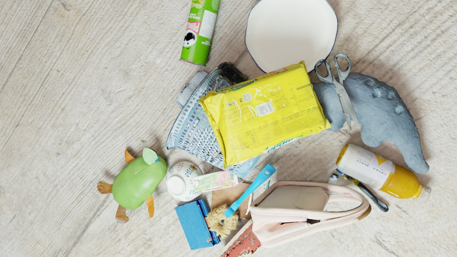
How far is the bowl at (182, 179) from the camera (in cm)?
90.8
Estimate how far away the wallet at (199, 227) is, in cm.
91.9
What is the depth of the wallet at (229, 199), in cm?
87.9
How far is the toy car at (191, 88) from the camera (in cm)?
87.3
